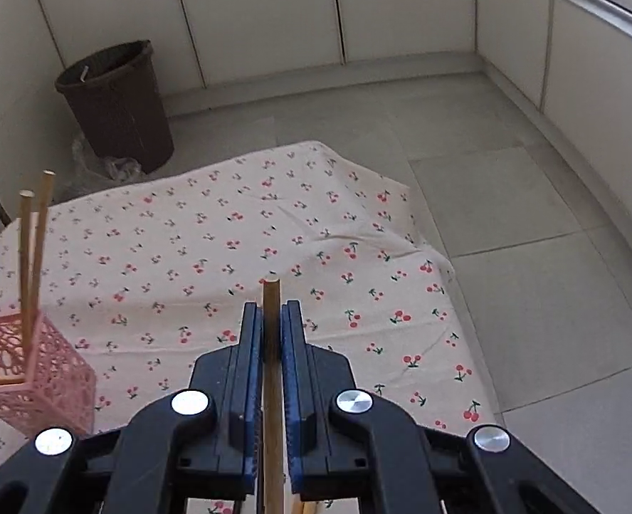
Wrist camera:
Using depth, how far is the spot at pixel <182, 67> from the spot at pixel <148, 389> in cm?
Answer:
about 101.7 cm
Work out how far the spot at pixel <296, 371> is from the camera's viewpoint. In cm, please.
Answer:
about 9.2 cm
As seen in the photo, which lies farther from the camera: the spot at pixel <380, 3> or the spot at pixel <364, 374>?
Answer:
the spot at pixel <380, 3>
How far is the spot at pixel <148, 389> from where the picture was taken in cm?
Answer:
about 34.9 cm
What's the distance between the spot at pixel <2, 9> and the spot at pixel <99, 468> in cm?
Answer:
about 114.9 cm
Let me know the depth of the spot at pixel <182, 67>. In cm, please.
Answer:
about 110.2 cm
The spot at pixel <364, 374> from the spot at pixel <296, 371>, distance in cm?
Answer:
about 26.4 cm
